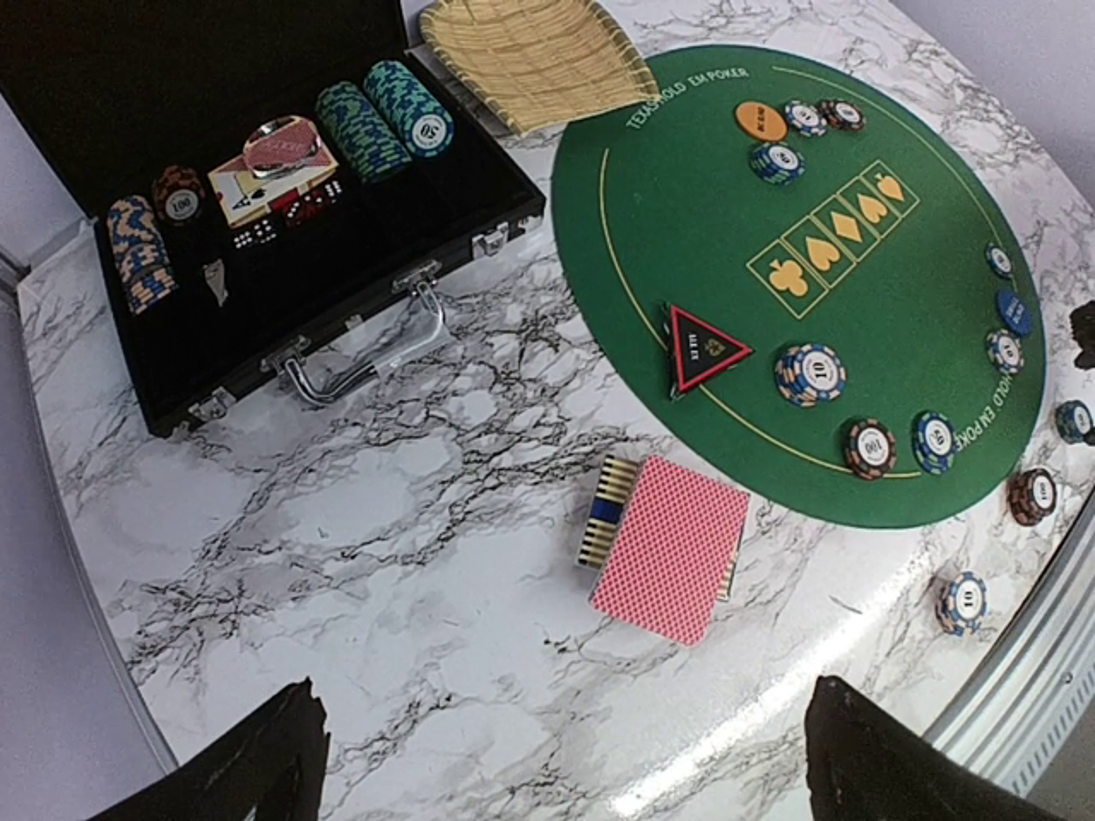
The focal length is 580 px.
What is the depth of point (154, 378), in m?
0.309
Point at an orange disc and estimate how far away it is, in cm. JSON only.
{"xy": [762, 120], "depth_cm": 44.9}
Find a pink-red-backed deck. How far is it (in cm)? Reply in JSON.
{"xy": [669, 548], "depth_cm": 29.9}
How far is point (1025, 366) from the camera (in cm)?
40.3
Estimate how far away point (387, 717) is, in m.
0.291
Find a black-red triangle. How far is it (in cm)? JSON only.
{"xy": [702, 348], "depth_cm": 36.2}
